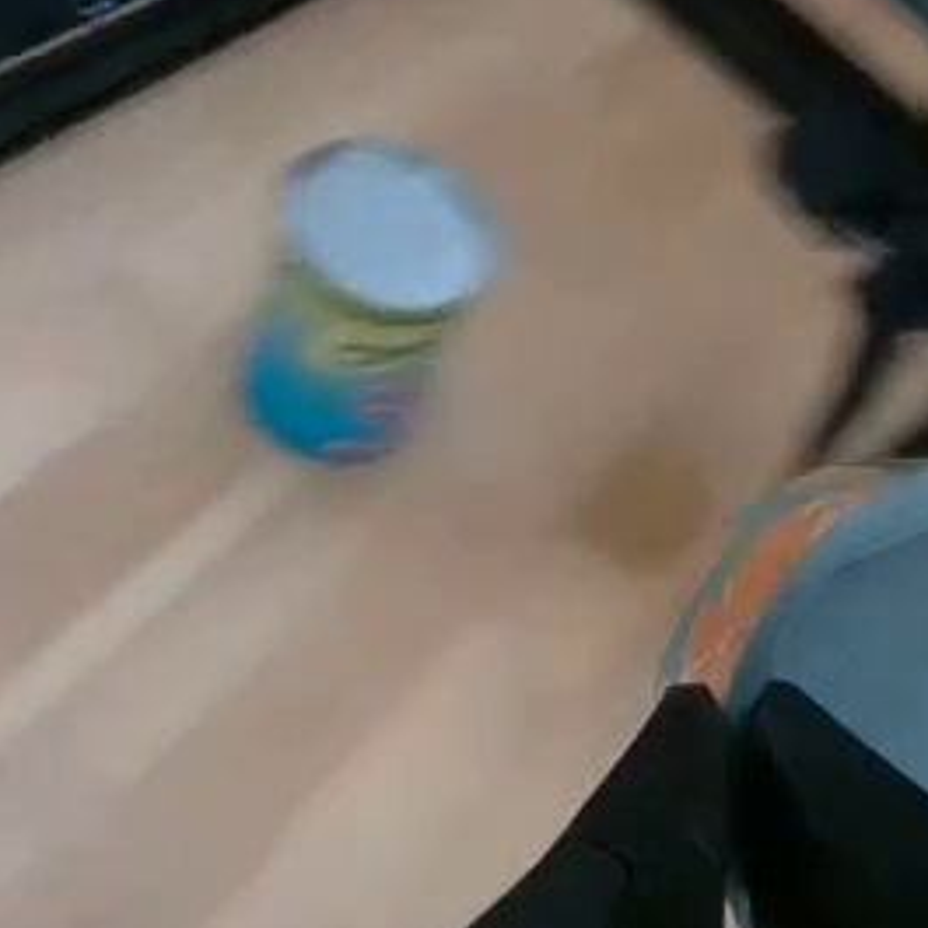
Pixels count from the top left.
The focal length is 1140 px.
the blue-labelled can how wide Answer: ~5.7 cm
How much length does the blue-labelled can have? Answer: ~10.9 cm
